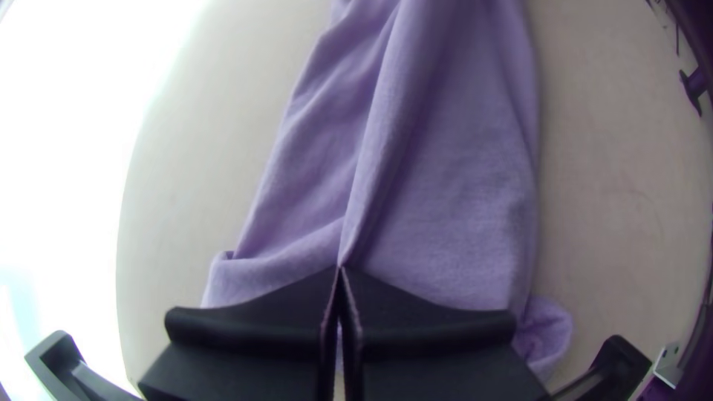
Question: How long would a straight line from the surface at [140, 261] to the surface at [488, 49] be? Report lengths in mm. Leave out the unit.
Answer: 389

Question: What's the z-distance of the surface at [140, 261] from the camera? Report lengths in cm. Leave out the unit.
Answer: 23.4

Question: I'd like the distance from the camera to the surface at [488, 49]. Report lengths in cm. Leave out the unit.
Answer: 12.1

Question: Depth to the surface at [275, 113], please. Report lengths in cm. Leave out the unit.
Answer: 18.0

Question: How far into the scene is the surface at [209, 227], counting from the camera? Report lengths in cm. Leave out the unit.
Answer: 19.2

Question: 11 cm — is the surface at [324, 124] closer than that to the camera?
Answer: No

